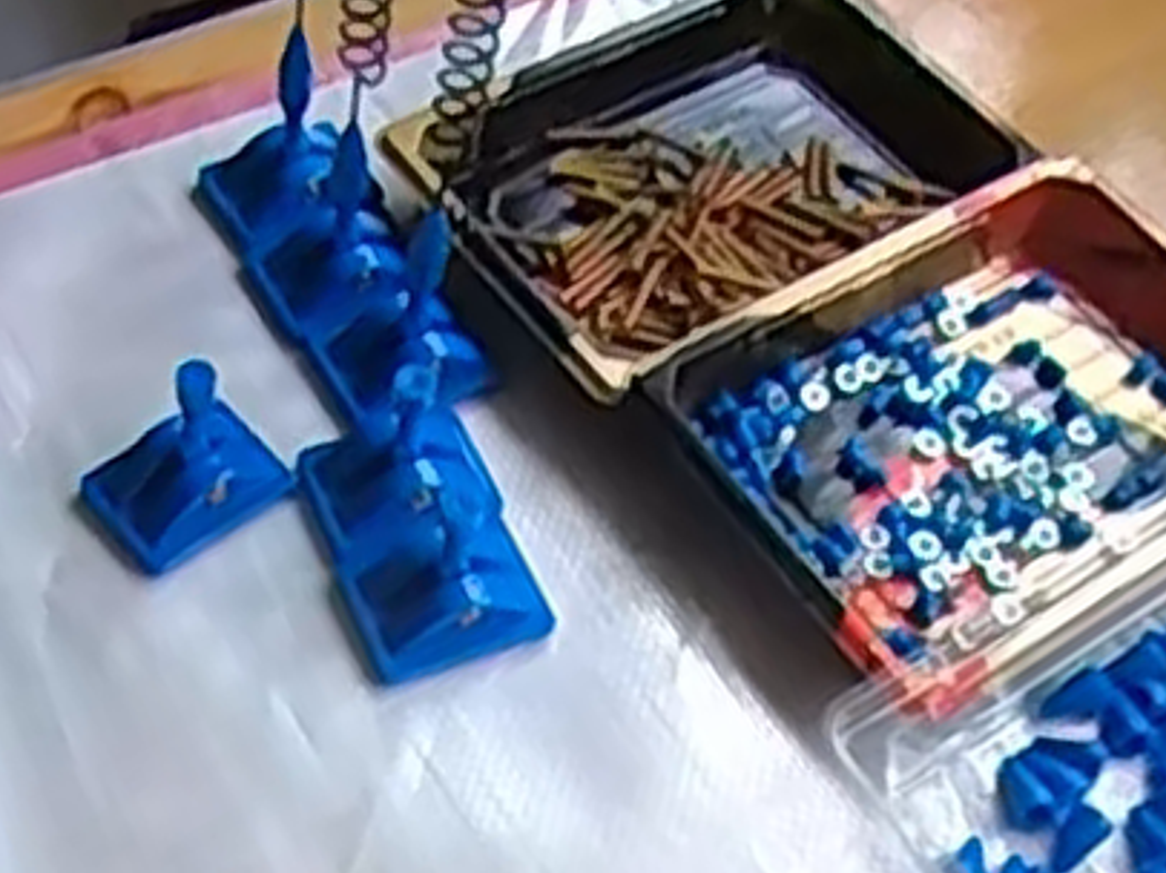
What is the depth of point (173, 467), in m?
0.425
